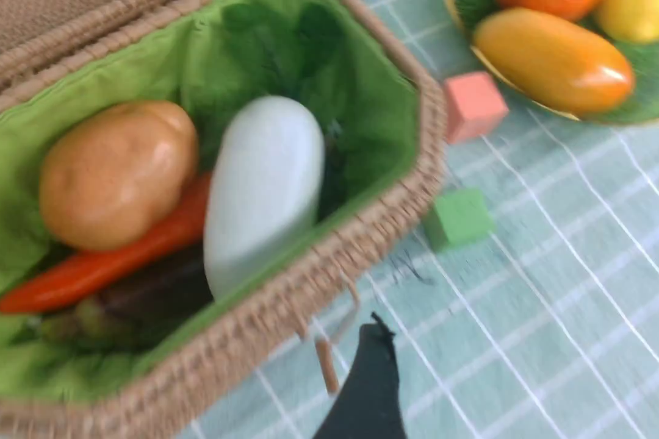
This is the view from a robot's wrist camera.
Question: Tell me the distance between the camera and the green cube. Answer in cm.
Answer: Maybe 36.5 cm.

Question: I'm curious how wide the green cube is. Answer in cm.
Answer: That'd be about 4.3 cm.

